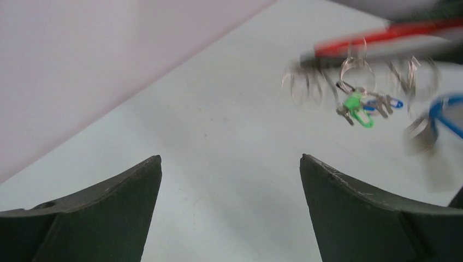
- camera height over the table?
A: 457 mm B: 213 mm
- A
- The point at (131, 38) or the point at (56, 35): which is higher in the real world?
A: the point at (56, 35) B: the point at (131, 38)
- A
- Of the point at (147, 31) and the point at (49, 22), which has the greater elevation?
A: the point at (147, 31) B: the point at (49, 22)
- B
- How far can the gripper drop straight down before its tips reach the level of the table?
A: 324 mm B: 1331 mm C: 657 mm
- A
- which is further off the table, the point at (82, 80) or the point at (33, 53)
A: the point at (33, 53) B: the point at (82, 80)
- A
